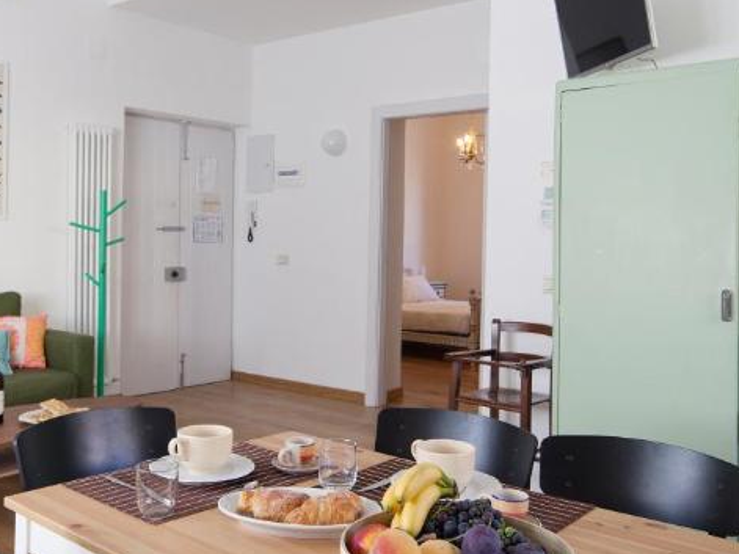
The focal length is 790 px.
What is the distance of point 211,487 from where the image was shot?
1.55 meters

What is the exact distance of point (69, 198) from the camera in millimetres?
5091

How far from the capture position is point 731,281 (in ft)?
8.64

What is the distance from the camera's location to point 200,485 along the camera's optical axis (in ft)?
5.11

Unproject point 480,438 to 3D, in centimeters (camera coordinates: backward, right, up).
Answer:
(-195, 26, -38)

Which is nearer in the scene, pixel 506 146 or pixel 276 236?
pixel 506 146

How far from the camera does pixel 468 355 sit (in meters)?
3.60

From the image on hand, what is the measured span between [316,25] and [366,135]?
36.8 inches

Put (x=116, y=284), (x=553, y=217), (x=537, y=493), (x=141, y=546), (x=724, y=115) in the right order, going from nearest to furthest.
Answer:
(x=141, y=546), (x=537, y=493), (x=724, y=115), (x=553, y=217), (x=116, y=284)

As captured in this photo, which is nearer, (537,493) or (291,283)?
(537,493)

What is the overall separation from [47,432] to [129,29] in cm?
431

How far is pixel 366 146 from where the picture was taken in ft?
18.6

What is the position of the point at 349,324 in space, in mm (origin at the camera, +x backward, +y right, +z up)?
(-5848, -159, -332)

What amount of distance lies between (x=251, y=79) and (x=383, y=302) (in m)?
2.20

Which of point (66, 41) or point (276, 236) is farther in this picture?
point (276, 236)

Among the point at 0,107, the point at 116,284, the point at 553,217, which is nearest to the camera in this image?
the point at 553,217

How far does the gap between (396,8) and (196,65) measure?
5.37 ft

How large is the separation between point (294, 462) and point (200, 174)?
192 inches

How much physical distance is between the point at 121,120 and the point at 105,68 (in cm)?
37

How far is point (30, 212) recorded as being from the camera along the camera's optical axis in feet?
16.2

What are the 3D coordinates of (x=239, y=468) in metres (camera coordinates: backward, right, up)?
(-1.65, -0.27, -0.39)

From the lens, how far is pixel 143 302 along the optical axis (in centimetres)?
589

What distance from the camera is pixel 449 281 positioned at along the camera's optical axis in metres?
9.45
